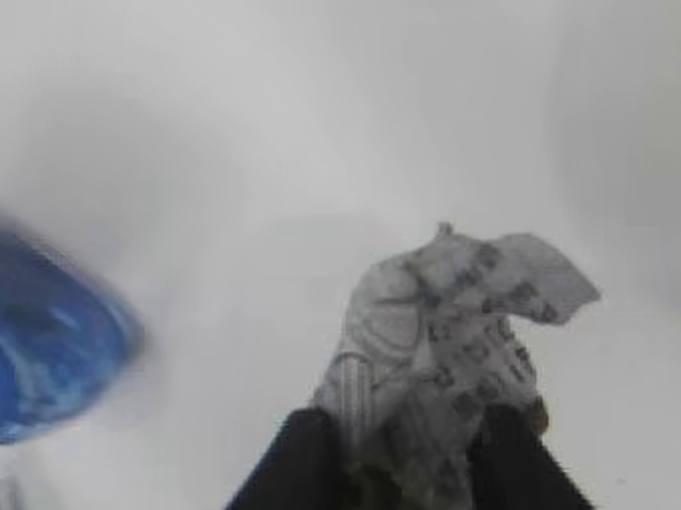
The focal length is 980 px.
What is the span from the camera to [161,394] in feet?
0.626

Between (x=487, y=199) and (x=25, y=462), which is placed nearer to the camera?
(x=487, y=199)

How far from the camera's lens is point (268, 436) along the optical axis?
190 mm

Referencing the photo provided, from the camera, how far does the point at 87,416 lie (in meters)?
0.194

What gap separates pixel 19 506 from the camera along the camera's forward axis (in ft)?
0.649

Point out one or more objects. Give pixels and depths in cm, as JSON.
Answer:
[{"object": "crumpled printed paper scrap", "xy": [442, 330], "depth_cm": 11.0}]

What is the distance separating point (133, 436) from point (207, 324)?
27 millimetres

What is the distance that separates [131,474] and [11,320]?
1.90 inches

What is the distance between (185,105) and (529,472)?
0.107 metres

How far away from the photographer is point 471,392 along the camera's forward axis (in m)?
0.105

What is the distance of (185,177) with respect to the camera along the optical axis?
0.600 feet

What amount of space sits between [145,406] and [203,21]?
7.3 cm

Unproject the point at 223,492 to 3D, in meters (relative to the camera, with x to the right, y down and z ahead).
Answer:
(-0.022, 0.046, 0.193)

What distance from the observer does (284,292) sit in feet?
0.605

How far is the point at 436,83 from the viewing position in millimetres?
173

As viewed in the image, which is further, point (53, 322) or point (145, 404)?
point (145, 404)

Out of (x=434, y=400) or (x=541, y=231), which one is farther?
(x=541, y=231)

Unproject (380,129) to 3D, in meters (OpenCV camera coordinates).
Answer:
(0.007, -0.023, 0.176)
